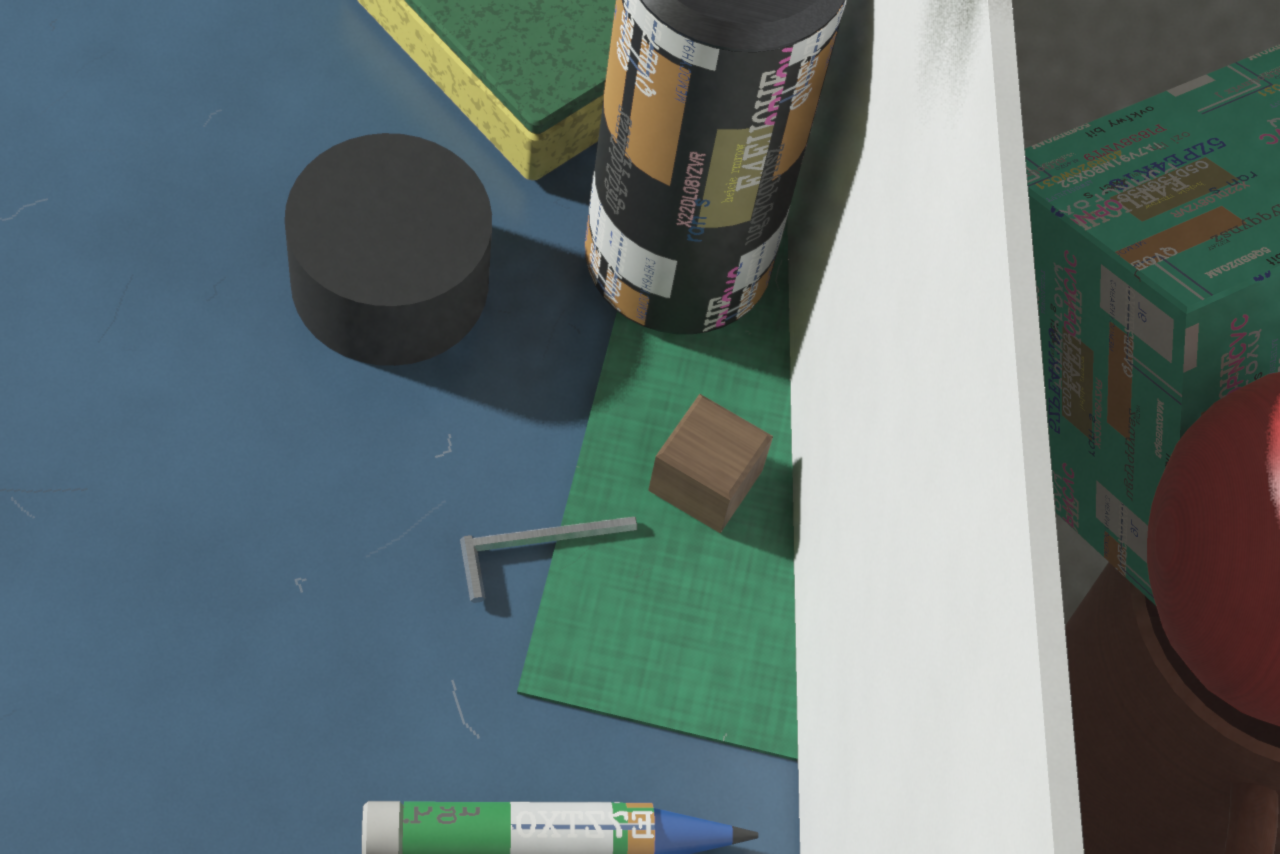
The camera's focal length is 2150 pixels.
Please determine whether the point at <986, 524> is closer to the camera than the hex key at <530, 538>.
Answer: yes
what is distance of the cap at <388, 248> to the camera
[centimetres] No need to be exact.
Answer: approx. 57 centimeters
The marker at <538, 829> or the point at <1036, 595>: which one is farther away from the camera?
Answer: the marker at <538, 829>
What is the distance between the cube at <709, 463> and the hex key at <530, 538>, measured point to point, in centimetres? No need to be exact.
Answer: approx. 5 centimeters
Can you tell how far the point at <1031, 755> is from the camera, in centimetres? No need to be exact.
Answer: approx. 32 centimeters
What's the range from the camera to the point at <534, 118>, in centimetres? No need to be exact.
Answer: approx. 59 centimeters
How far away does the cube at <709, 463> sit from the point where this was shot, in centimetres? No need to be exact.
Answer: approx. 55 centimeters
